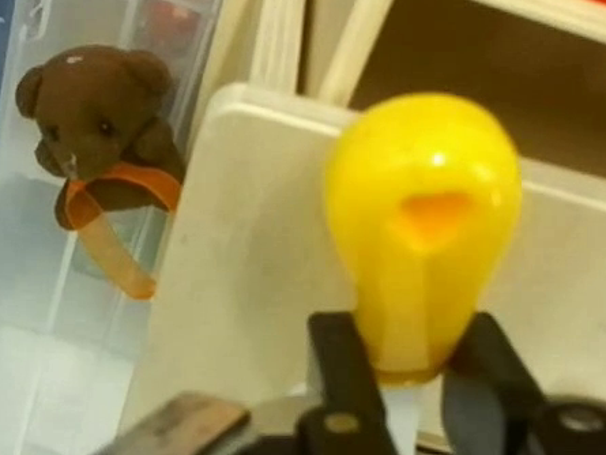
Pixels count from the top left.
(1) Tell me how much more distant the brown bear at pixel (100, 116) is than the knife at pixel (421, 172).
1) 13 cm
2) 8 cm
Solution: 1) 13 cm
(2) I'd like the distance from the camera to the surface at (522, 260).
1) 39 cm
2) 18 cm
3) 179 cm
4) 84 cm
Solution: 2) 18 cm
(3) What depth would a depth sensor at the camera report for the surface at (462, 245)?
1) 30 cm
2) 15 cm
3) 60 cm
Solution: 2) 15 cm
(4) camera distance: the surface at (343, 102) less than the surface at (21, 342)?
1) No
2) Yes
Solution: 2) Yes
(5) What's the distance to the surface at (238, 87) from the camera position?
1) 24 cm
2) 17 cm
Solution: 2) 17 cm
